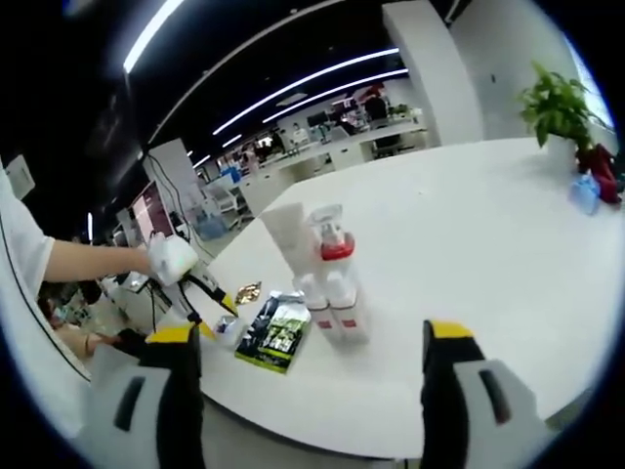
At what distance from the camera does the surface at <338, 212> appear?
0.214 metres.

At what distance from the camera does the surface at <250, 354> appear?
0.279 metres.

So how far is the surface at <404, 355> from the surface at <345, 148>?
2.393 metres.

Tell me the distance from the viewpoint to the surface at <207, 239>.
3.555 metres.

